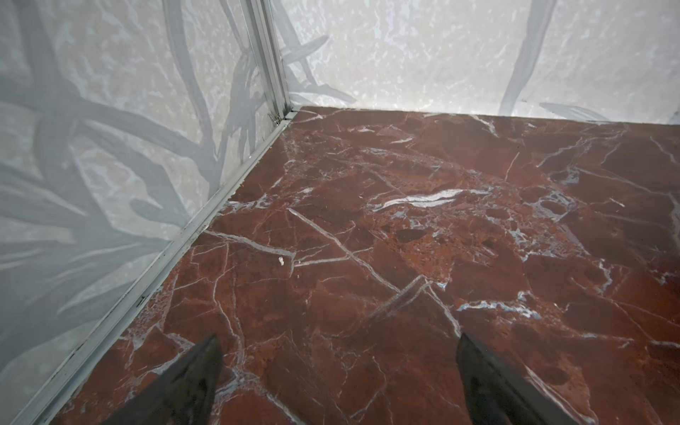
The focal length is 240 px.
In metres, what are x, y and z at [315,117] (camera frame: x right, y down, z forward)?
(-0.040, -0.146, 0.397)

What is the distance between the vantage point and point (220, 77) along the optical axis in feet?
1.134

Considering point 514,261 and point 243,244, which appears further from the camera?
point 243,244

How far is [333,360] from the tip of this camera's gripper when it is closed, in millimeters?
81

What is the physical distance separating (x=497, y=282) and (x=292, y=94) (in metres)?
0.438

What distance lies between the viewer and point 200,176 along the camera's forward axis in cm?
34.0

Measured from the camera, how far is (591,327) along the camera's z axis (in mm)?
162

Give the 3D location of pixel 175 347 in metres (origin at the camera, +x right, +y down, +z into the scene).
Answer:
(-0.121, 0.094, 0.176)

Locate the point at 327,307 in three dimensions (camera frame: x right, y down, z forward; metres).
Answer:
(-0.009, 0.071, 0.187)

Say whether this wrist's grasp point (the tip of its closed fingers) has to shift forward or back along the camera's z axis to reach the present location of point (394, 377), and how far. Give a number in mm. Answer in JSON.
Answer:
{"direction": "forward", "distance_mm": 59}

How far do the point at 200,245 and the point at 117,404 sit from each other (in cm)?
12.0

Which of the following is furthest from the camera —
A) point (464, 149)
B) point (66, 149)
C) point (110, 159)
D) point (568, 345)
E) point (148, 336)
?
point (464, 149)

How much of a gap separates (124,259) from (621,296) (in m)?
0.449

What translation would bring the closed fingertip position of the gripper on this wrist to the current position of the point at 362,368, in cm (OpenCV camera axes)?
(1.6, 4.6, 6.4)

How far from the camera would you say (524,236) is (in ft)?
0.700

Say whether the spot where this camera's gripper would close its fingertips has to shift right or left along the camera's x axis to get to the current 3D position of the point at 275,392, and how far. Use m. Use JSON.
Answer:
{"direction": "left", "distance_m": 0.040}

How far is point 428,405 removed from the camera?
0.468ft

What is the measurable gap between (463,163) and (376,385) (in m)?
0.244

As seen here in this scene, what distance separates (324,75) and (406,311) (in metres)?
0.391

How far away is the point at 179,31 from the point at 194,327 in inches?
12.19

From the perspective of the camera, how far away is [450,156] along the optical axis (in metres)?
0.298

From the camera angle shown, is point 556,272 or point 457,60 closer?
point 556,272

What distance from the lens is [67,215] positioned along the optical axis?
0.702ft

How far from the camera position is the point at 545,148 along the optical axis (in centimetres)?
29.2

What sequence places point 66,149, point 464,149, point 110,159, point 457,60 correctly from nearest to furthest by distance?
point 66,149
point 110,159
point 464,149
point 457,60

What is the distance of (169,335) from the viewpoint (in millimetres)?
182

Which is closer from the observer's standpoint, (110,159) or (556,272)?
(556,272)
